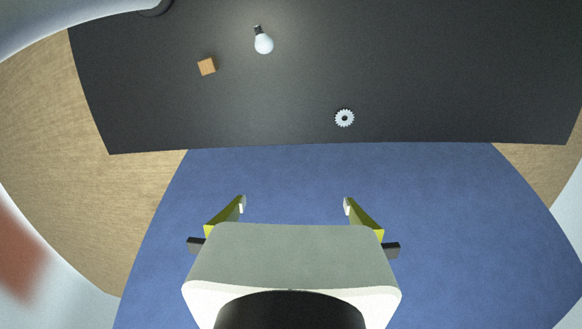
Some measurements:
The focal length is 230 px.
Distance between the spot at pixel (215, 112) and the bulb at (262, 41) please
Report lengths in inches.
Answer:
7.2
Compared with the gear at (342, 113), is the bulb at (262, 41) closer to the camera? Write 1 for yes and 0 for no.
Answer:
1
How much more depth does the spot at pixel (151, 99) have than the block at (208, 65) (inches)?
Answer:
2.3
